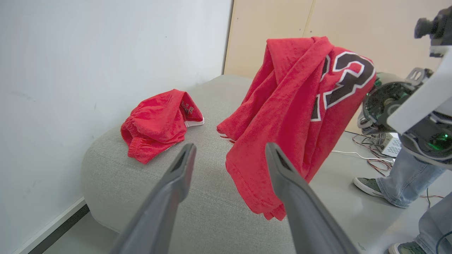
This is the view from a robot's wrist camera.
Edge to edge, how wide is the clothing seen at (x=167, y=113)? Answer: That'd be about 18.4 centimetres.
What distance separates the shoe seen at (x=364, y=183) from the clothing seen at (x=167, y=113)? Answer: Roughly 102.0 centimetres.
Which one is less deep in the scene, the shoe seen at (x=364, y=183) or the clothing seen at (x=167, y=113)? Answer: The clothing is closer to the camera.
